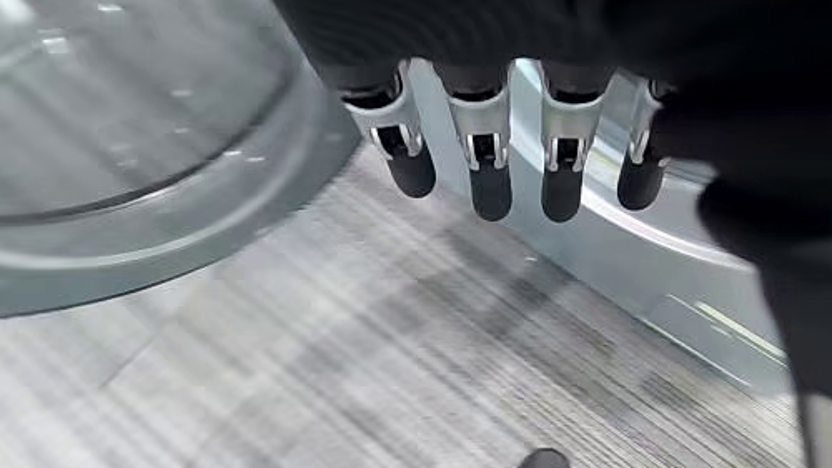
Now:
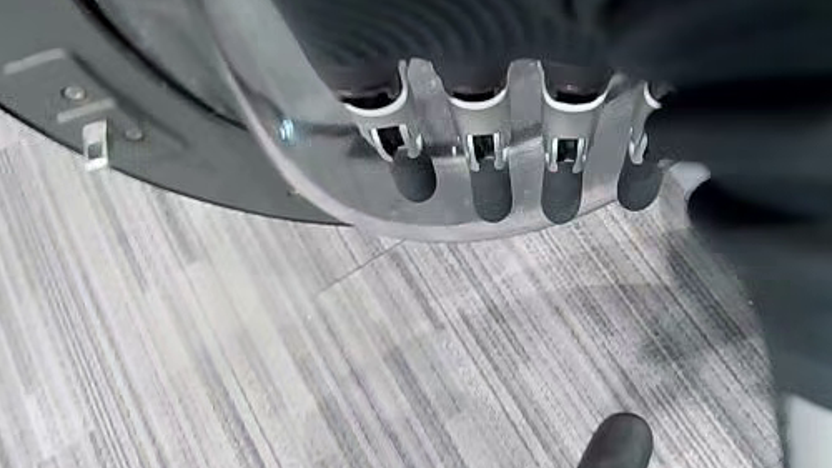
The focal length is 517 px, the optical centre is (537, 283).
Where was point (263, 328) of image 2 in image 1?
[55, 438]
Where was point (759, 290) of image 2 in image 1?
on the gripper
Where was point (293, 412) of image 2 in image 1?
out of view
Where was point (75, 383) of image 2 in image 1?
out of view
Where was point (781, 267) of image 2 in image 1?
on the gripper
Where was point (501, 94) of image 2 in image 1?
on the gripper
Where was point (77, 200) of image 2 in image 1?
out of view
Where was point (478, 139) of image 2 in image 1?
on the gripper
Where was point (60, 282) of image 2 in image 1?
out of view
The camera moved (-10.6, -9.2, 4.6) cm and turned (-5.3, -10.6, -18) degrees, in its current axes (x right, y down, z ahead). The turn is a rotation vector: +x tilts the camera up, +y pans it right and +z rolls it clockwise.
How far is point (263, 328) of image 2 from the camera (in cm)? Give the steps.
In image 1: (55, 438)
Lens distortion: small
With the camera's turn undone = (55, 438) rotated by (5.3, 10.6, 18) degrees = (199, 251)
Parallax in y = 251 - 328 = -77 px
Pixels from centre = 251 - 283 = -32 px
Depth = (focal length * move down - pixels from centre * move ahead) / parallax = (517 * (-9.2) - (-32) * 4.6) / (-77) = (-4756.4 - (-147.2)) / (-77) = -4609.2 / (-77) = 59.9 cm
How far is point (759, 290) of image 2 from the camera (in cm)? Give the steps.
In image 1: it moves with the camera, so can't triangulate
Depth by eye: about 6.3 cm
